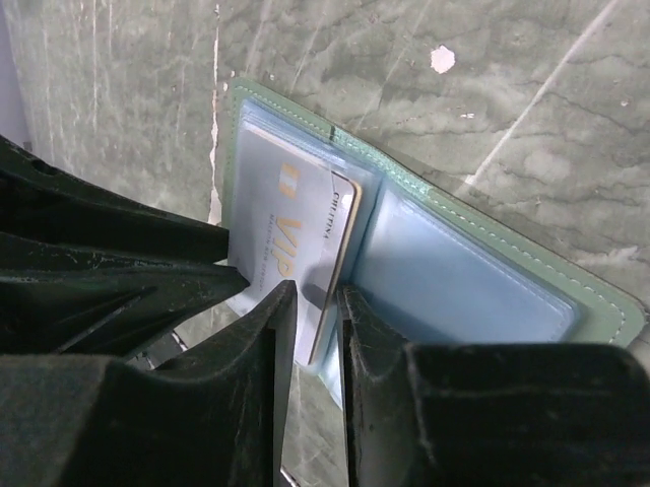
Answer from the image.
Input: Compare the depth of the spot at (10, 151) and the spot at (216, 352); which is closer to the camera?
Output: spot at (216, 352)
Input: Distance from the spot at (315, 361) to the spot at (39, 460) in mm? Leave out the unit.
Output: 140
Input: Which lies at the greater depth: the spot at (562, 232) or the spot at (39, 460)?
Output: spot at (562, 232)
